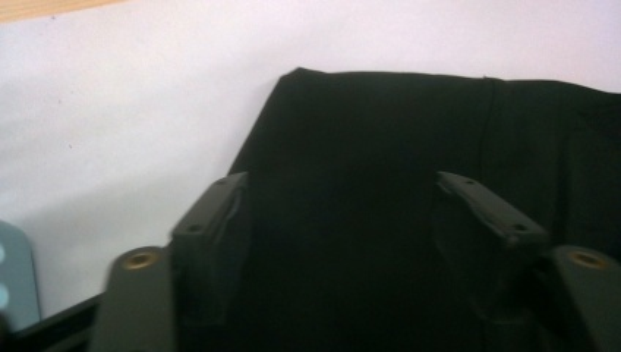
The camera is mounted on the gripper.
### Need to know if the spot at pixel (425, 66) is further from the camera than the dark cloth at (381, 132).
yep

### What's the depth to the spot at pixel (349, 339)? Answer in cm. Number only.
12

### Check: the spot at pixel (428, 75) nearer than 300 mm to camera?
yep

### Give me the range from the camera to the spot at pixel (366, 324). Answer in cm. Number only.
13

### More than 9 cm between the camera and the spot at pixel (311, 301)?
yep

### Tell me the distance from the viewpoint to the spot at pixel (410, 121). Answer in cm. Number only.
17

